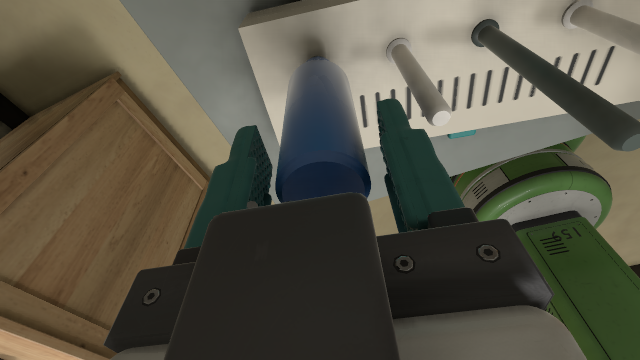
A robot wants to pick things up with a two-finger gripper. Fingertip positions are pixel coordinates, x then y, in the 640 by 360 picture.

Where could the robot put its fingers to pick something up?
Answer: [[376, 114], [474, 59]]

